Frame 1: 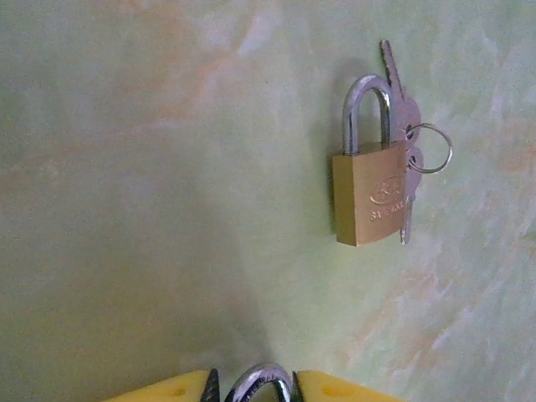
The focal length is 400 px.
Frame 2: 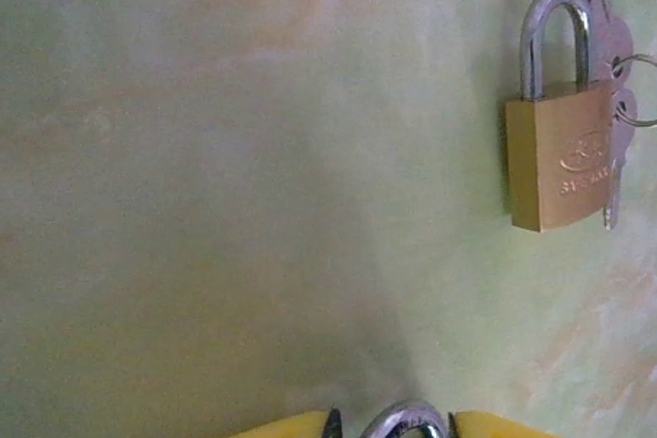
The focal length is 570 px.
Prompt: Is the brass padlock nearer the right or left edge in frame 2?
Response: right

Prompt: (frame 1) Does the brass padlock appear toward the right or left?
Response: right

